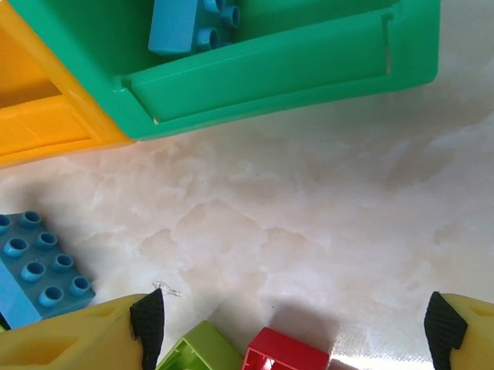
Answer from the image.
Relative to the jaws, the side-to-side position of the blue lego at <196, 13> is 1.4 inches to the left.
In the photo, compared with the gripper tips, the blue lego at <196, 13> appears higher.
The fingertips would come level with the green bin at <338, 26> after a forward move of 2.0 inches.
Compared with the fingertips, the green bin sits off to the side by 0.6 inches to the right.
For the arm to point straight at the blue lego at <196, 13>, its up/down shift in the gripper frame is 2.7 inches up.
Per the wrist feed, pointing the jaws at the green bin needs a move up.
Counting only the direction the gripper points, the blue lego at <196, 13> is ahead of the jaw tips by 3.1 inches.
